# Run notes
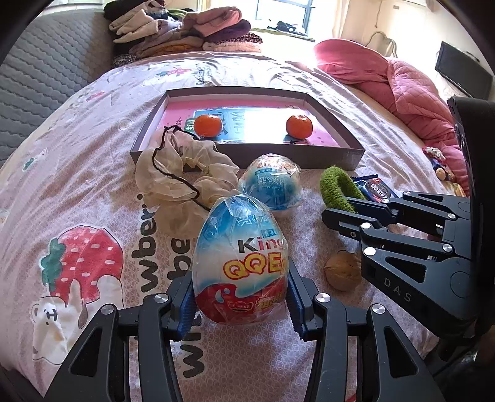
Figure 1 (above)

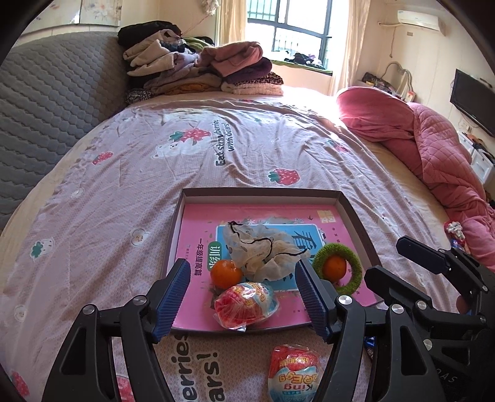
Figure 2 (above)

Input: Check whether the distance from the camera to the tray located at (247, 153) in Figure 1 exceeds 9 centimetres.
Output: Yes
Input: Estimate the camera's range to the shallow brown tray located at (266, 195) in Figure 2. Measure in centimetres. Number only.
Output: 34.2
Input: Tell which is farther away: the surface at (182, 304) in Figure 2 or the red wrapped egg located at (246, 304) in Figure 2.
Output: surface at (182, 304) in Figure 2
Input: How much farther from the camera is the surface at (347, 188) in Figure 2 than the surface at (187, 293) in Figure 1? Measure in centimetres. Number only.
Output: 32.3
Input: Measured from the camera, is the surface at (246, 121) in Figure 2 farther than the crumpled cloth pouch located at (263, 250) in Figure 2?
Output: Yes
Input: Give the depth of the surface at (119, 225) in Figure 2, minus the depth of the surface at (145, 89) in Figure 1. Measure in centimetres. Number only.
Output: -9.3
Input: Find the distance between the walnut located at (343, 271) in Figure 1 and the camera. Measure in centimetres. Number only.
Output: 13.0
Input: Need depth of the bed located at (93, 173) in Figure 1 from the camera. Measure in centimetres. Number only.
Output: 19.6
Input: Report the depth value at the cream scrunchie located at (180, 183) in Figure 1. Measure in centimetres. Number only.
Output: 13.5
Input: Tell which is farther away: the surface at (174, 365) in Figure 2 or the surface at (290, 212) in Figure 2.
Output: surface at (290, 212) in Figure 2
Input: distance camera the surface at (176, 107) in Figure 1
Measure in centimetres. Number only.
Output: 31.1
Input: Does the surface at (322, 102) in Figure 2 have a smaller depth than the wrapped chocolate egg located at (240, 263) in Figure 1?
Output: No
